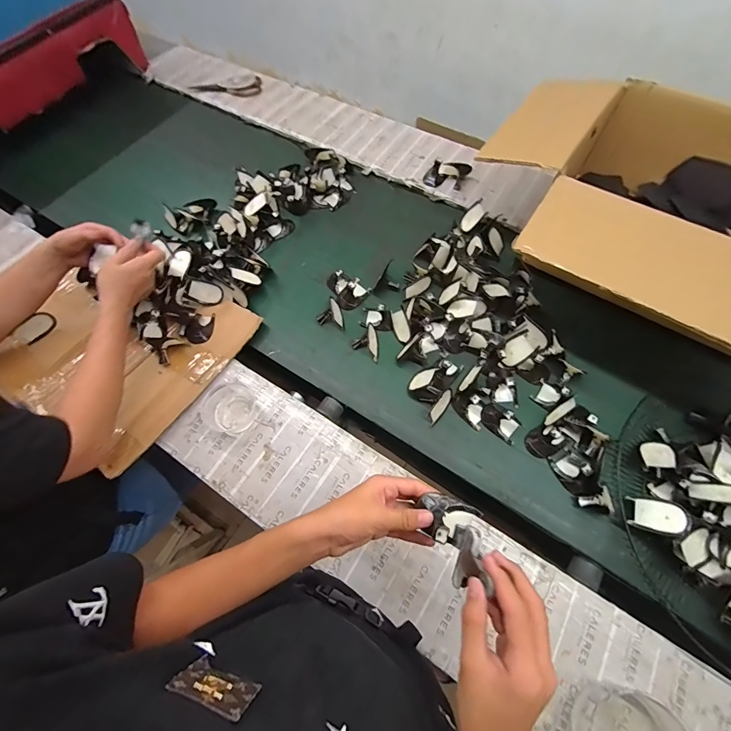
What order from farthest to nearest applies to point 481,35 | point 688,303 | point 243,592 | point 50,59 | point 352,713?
point 481,35 → point 50,59 → point 688,303 → point 243,592 → point 352,713

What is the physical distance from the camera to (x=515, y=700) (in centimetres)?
27.5

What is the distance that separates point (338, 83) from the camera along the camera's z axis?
5.861ft

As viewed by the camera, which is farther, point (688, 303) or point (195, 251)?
point (195, 251)

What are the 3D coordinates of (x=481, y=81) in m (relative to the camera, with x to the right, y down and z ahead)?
(0.453, -1.107, 1.425)

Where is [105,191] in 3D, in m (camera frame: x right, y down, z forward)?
(-0.693, -0.464, 0.977)

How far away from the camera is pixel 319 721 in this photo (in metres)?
0.277

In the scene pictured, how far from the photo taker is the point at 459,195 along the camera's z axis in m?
0.858

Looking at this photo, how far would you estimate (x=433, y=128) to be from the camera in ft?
5.569

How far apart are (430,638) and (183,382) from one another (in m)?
0.571

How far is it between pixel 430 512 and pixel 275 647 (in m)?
0.188

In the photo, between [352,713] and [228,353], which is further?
[228,353]

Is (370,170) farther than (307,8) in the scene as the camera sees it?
No

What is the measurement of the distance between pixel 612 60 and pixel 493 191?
880 mm

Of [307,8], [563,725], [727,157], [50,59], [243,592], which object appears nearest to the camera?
[243,592]

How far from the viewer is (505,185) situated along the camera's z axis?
2.830 feet

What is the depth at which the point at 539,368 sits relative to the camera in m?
0.665

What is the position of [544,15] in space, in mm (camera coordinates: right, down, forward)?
(594, -1163, 1214)

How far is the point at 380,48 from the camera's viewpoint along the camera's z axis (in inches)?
61.86

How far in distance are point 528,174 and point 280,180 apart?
59.2 cm

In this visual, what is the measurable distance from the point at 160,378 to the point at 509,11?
1.618 m

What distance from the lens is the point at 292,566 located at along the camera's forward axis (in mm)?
389

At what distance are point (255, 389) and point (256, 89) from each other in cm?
94.2
